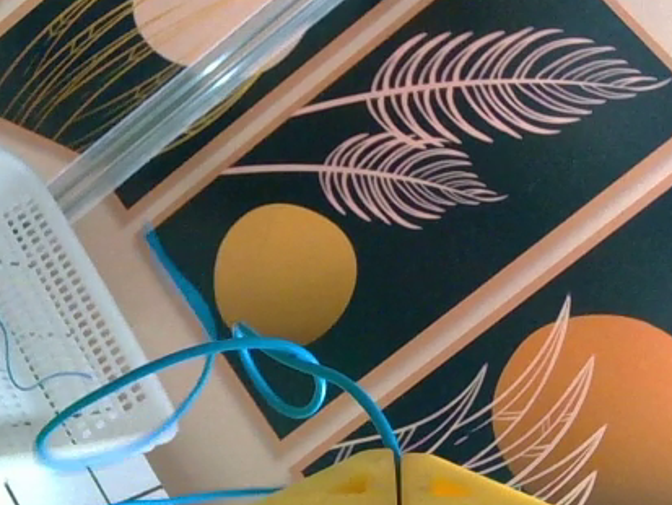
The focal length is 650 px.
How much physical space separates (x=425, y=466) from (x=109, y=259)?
81.2 cm

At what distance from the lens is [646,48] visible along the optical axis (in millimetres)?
699

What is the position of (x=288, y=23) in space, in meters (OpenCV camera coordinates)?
(-0.057, -0.282, 0.798)

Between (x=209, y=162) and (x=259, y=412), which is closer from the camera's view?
(x=259, y=412)

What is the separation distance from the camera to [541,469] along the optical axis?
26.53 inches

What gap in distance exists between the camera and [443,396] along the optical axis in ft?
2.334

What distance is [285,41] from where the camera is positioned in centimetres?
80.9

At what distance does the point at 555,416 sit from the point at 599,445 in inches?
2.10

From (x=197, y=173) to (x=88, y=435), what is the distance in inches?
14.03

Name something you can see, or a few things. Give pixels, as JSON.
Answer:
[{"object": "blue cable", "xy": [157, 388]}]

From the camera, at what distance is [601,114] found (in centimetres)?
70.3

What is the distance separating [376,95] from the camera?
2.550 feet

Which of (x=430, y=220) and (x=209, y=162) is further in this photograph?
(x=209, y=162)

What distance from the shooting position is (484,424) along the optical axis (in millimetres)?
696

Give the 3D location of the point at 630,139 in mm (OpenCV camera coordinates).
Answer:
(327, -126, 692)

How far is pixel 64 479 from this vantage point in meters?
0.587

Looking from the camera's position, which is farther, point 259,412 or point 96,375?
point 259,412

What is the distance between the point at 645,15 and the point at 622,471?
50.4cm
